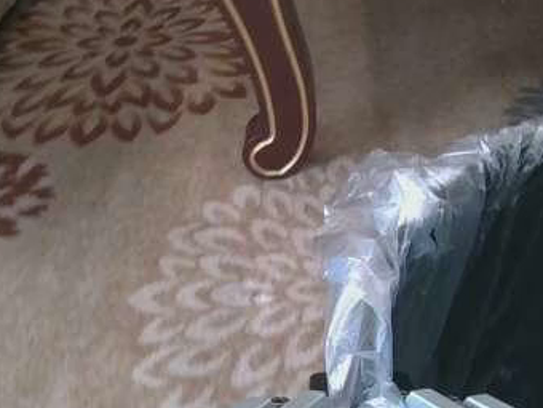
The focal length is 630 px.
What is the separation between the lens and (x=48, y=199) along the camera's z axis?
845mm

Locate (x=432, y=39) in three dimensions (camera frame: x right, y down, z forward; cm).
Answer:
(27.5, -28.0, 106.9)

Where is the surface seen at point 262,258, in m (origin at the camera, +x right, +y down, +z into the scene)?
(-0.009, 0.063, 0.726)

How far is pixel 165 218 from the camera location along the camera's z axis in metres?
0.79

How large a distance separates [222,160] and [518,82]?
469 mm

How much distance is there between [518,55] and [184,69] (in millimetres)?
547

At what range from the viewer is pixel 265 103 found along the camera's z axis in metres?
0.76

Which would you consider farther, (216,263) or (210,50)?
(210,50)

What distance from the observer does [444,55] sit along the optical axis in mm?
1029

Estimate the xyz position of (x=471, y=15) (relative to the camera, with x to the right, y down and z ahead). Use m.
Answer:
(0.363, -0.340, 1.126)

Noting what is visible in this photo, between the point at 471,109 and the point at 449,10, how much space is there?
32.3cm

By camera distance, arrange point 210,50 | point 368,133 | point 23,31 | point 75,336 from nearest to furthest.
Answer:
1. point 75,336
2. point 368,133
3. point 210,50
4. point 23,31

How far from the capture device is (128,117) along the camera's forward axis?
38.24 inches

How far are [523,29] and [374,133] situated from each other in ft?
1.32

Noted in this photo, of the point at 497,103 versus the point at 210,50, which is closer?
the point at 497,103

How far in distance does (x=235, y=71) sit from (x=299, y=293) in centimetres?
48.6

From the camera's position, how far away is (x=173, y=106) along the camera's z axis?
98.4cm

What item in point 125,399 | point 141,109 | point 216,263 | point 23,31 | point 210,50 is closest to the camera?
point 125,399

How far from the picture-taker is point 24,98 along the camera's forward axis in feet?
3.41

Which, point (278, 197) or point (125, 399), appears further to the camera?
point (278, 197)

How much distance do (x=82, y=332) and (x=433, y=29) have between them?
0.78 meters

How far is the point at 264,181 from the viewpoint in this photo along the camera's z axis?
829 millimetres

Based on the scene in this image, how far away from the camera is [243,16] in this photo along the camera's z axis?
69.0 centimetres
